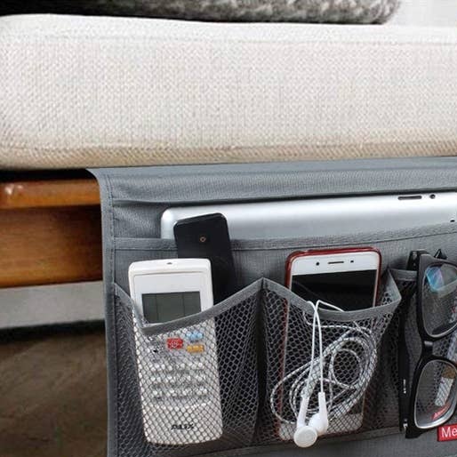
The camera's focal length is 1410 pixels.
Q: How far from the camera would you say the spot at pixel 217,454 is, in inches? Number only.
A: 44.6
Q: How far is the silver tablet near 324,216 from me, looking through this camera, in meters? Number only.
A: 1.101
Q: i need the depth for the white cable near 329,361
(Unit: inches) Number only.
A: 43.6
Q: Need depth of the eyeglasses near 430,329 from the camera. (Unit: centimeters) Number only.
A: 114.6
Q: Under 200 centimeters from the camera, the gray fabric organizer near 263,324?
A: yes
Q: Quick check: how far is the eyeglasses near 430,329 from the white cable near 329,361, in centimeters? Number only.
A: 9.6
